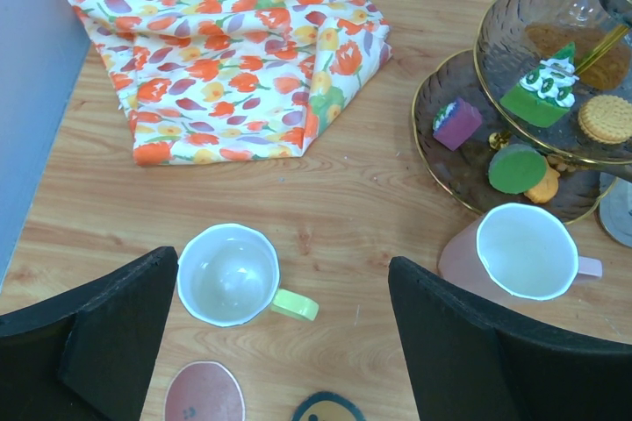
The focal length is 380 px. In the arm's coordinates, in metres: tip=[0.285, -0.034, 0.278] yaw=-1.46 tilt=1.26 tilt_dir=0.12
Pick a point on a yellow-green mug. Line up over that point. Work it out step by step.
Yellow-green mug: pixel (229, 288)
Going straight down, the gripper lands at: (283, 327)
Gap right in the image ≈ -0.058 m
Gap up in the image ≈ 0.037 m
Image right, in the arm's axes = (cos(yaw), sin(yaw)) = (cos(-1.46), sin(-1.46)) = (0.111, -0.994)
Image up, in the arm's axes = (-sin(yaw), cos(yaw)) = (0.994, 0.111)
Move = gap right × image right + gap up × image up = -0.058 × (0.111, -0.994) + 0.037 × (0.994, 0.111) = (0.030, 0.062) m
Target = tip + move = (0.285, -0.034) + (0.030, 0.062) = (0.315, 0.028) m
Distance to move = √(0.030² + 0.062²) = 0.069 m
Lined up before moving (within 0.02 m)? 0.069 ≥ 0.02, so no
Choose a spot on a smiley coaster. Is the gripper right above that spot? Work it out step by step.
Smiley coaster: pixel (204, 394)
Going straight down, the gripper lands at: (283, 327)
Gap right in the image ≈ -0.078 m
Gap up in the image ≈ -0.066 m
Image right, in the arm's axes = (cos(yaw), sin(yaw)) = (cos(-1.46), sin(-1.46)) = (0.111, -0.994)
Image up, in the arm's axes = (-sin(yaw), cos(yaw)) = (0.994, 0.111)
Move = gap right × image right + gap up × image up = -0.078 × (0.111, -0.994) + (-0.066) × (0.994, 0.111) = (-0.074, 0.070) m
Target = tip + move = (0.285, -0.034) + (-0.074, 0.070) = (0.211, 0.036) m
Distance to move = √((-0.074)² + 0.070²) = 0.102 m
Lined up (within 0.02 m)? 0.102 ≥ 0.02, so no
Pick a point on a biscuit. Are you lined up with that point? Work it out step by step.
Biscuit: pixel (609, 116)
Going straight down, the gripper lands at: (283, 327)
Gap right in the image ≈ 0.288 m
Gap up in the image ≈ 0.175 m
Image right, in the arm's axes = (cos(yaw), sin(yaw)) = (cos(-1.46), sin(-1.46)) = (0.111, -0.994)
Image up, in the arm's axes = (-sin(yaw), cos(yaw)) = (0.994, 0.111)
Move = gap right × image right + gap up × image up = 0.288 × (0.111, -0.994) + 0.175 × (0.994, 0.111) = (0.206, -0.267) m
Target = tip + move = (0.285, -0.034) + (0.206, -0.267) = (0.491, -0.301) m
Distance to move = √(0.206² + (-0.267)²) = 0.337 m
Lined up (within 0.02 m)? 0.337 ≥ 0.02, so no
